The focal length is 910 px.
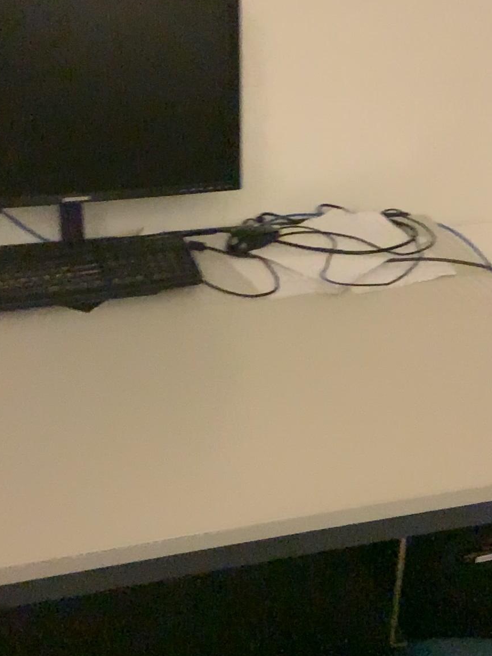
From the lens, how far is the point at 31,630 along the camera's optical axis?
1815 mm

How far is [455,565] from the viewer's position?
1753 mm

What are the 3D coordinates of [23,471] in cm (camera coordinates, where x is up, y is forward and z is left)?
(-17, 110, 27)

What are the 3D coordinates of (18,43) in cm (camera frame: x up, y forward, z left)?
(42, 133, 34)

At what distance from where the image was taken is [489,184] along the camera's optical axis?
6.52 feet

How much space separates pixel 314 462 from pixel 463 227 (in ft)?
3.45

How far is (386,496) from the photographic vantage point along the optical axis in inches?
42.8

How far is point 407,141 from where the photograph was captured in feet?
6.16

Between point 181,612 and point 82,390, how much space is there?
0.78 m

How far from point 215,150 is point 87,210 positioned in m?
0.38

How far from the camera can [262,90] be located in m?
1.74

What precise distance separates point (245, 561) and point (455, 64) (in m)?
1.18

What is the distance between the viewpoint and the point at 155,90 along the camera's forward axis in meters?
1.42

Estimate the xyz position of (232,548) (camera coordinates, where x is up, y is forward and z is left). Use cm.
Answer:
(-25, 104, 2)

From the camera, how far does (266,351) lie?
1358 millimetres

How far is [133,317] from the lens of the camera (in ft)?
4.73

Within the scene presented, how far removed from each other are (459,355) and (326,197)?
2.06 feet
